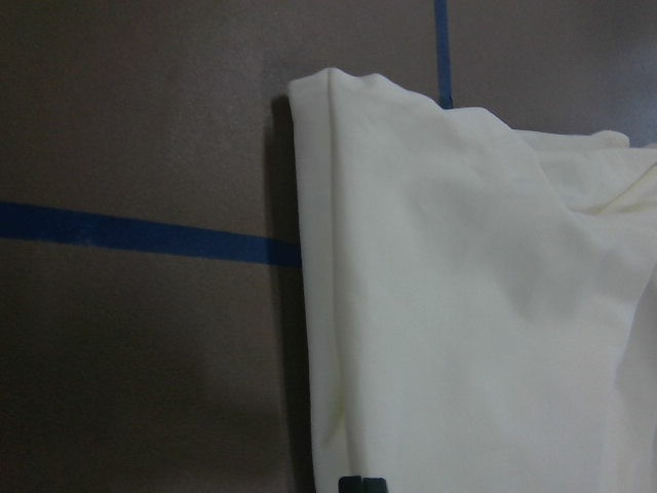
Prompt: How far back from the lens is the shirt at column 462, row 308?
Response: I'd say 226 mm.

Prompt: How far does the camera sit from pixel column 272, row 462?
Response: The camera is 167 mm from pixel column 272, row 462.

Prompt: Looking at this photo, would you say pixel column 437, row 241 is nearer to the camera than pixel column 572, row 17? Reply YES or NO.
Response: YES

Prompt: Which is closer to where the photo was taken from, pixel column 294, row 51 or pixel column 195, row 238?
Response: The closer one is pixel column 195, row 238.

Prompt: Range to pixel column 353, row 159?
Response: I'd say 192 mm.

